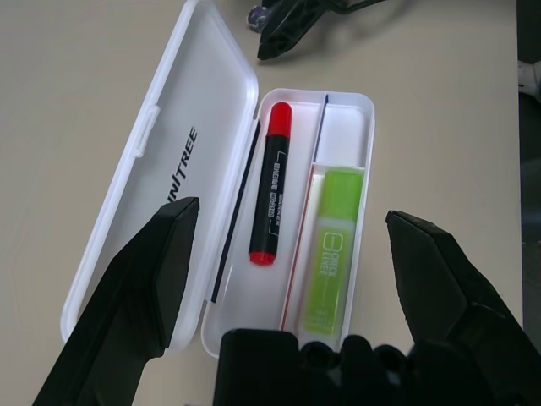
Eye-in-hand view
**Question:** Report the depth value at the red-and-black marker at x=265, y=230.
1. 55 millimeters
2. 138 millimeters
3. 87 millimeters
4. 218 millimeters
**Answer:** 4. 218 millimeters

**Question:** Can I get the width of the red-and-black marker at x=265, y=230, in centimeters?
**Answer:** 1.7 centimeters.

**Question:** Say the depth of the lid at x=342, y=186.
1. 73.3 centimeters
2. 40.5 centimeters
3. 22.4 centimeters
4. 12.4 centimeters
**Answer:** 3. 22.4 centimeters

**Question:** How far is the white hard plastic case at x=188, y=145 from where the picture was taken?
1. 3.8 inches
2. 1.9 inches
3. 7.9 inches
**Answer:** 3. 7.9 inches

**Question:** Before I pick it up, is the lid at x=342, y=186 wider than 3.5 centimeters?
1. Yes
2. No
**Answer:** 2. No

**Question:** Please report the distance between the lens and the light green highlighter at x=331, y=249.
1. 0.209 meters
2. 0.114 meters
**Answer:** 1. 0.209 meters

